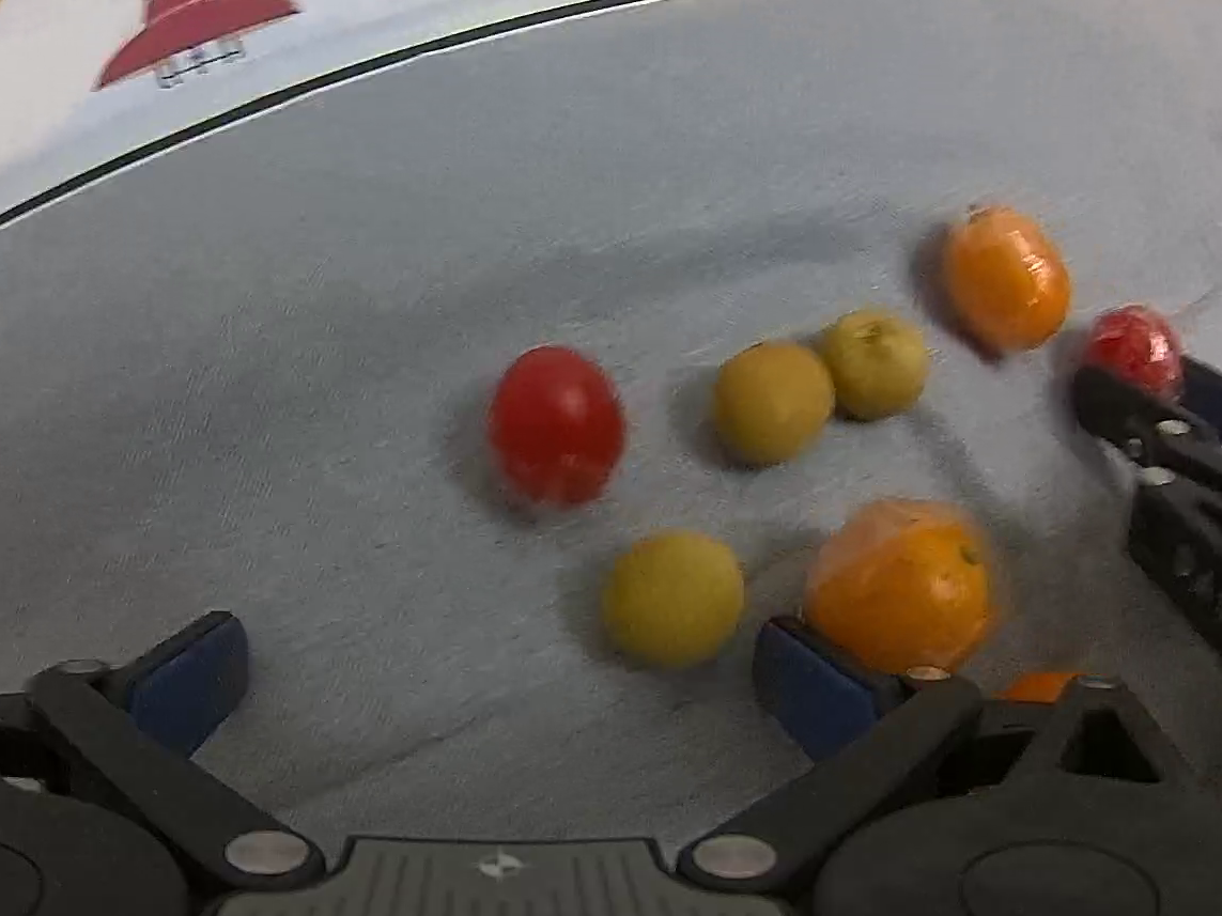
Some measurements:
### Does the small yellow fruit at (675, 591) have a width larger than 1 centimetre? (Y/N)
Y.

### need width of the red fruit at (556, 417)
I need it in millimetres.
In reality, the red fruit at (556, 417) is 27 millimetres wide.

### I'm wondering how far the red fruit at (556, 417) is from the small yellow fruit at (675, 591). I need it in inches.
The small yellow fruit at (675, 591) and the red fruit at (556, 417) sit about 1.5 inches from each other.

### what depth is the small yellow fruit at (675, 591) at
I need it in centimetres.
The small yellow fruit at (675, 591) sits 13.9 centimetres from the camera.

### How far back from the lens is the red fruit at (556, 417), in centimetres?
In this image, the depth of the red fruit at (556, 417) is roughly 14.9 centimetres.

